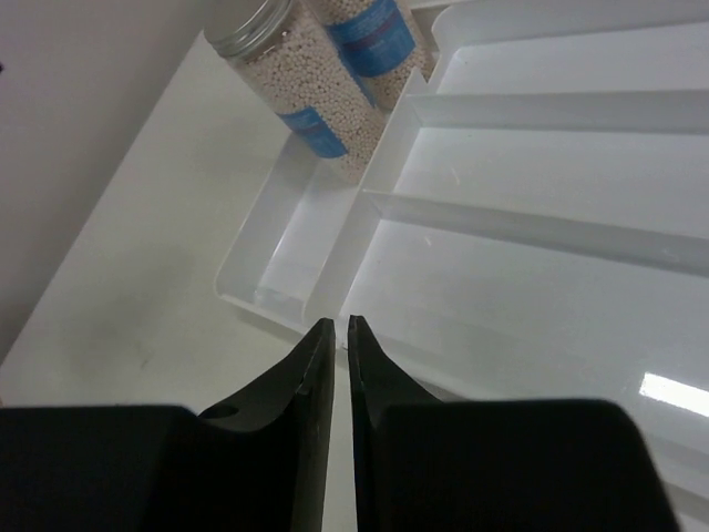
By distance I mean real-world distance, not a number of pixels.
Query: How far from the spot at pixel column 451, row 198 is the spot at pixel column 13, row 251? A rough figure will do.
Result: 613 millimetres.
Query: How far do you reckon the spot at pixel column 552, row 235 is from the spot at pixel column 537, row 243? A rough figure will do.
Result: 12 millimetres.
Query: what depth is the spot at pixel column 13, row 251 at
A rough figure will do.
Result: 593 millimetres.
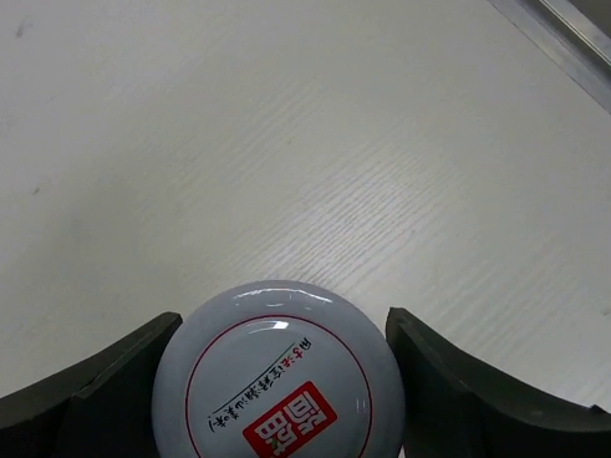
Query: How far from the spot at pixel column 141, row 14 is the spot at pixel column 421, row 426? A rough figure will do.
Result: 245 millimetres.
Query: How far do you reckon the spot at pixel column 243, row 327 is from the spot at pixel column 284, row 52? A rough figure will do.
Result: 177 millimetres.
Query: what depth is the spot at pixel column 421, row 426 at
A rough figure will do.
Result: 105 millimetres.
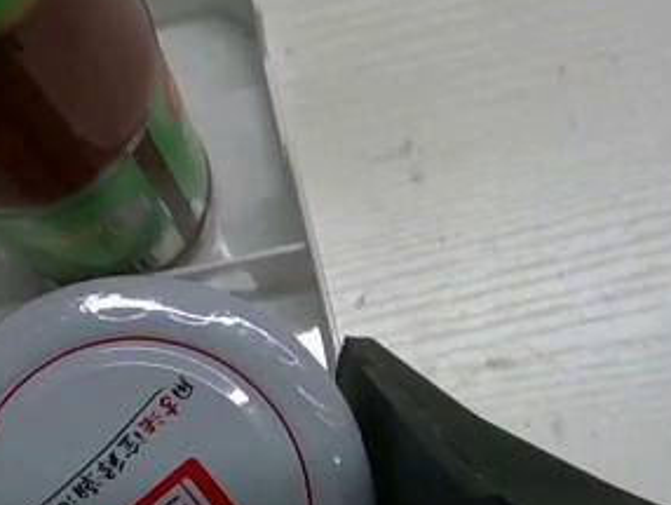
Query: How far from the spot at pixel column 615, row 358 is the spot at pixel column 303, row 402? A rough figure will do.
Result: 138 millimetres.
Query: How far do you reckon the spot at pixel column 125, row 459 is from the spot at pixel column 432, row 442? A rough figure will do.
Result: 35 millimetres.
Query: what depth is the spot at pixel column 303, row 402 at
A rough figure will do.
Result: 113 millimetres.
